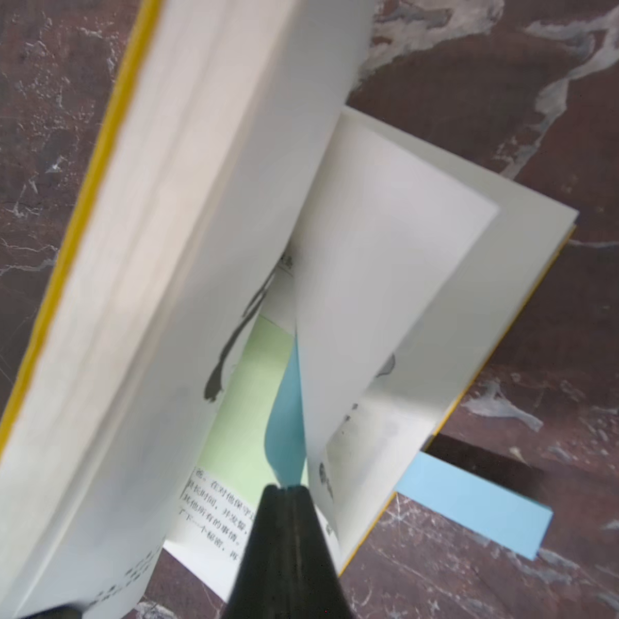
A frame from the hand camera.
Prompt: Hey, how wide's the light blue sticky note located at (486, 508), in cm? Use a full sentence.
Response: Width-wise, the light blue sticky note located at (486, 508) comes in at 1.9 centimetres.

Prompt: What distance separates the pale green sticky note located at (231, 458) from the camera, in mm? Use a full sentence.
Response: The distance between the lens and the pale green sticky note located at (231, 458) is 164 millimetres.

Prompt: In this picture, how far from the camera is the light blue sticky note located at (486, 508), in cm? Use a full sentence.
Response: The camera is separated from the light blue sticky note located at (486, 508) by 12.8 centimetres.

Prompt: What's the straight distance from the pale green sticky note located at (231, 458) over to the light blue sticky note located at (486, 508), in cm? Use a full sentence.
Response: The 3D distance between the pale green sticky note located at (231, 458) and the light blue sticky note located at (486, 508) comes to 10.6 centimetres.

